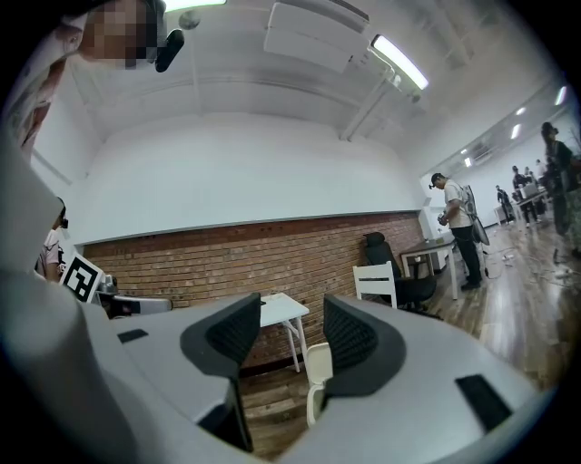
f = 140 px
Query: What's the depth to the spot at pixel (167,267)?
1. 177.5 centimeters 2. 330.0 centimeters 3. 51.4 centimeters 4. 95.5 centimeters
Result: 4. 95.5 centimeters
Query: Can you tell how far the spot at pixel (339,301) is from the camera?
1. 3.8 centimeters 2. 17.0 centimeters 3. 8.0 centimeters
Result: 3. 8.0 centimeters
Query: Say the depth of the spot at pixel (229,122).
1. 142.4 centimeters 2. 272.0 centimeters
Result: 1. 142.4 centimeters
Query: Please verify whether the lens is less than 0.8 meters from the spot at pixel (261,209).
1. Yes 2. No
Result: 2. No
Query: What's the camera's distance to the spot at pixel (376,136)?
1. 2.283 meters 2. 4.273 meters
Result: 1. 2.283 meters
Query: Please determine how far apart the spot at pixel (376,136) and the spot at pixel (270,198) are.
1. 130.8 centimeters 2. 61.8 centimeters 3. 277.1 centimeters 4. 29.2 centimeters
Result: 3. 277.1 centimeters
